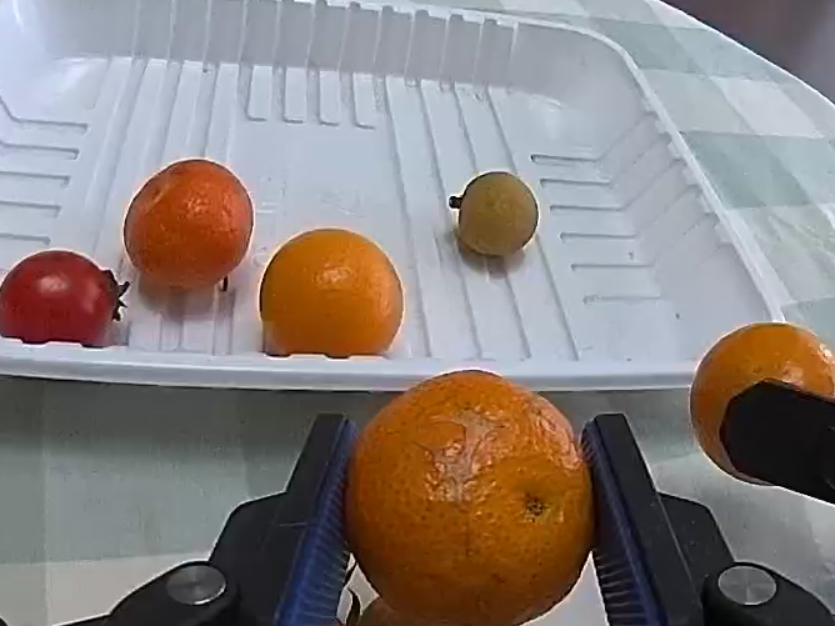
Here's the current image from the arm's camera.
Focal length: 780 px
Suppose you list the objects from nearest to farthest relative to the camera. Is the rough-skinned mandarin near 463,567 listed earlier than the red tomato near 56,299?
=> yes
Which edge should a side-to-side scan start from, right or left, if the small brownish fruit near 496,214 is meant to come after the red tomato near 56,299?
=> left
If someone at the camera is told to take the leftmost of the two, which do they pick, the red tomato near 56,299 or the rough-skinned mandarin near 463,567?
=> the red tomato
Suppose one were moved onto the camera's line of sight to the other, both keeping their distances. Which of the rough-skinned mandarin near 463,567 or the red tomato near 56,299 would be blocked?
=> the red tomato
